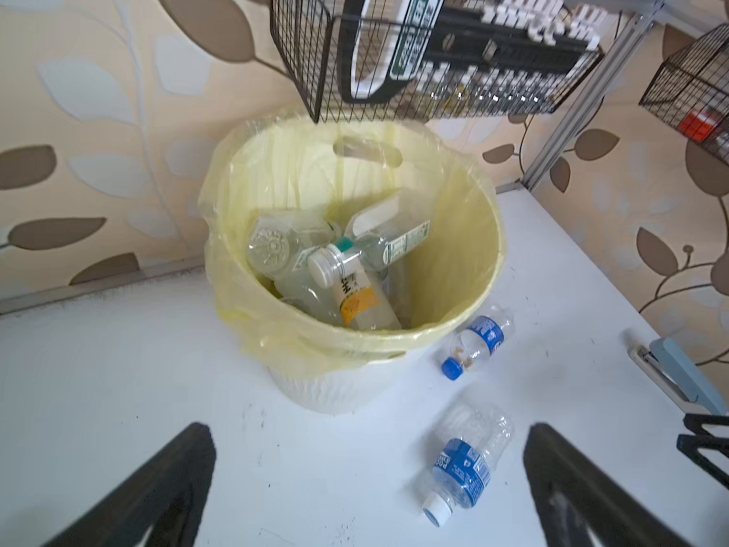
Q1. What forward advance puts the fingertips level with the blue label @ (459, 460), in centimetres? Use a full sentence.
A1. For the fingertips to be even with the blue label @ (459, 460), the arm must advance 19.6 centimetres.

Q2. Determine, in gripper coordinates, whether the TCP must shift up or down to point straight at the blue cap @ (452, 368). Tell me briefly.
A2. The gripper should go down.

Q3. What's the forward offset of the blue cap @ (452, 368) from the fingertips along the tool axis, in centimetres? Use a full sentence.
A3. The axial distance from the jaws to the blue cap @ (452, 368) is 31.7 centimetres.

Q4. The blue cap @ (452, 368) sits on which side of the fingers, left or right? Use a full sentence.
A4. With respect to the fingers, the blue cap @ (452, 368) is located on the right.

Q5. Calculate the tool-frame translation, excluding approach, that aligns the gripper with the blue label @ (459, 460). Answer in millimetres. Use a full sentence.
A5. It's 117 millimetres to the right and 310 millimetres down in the gripper's frame.

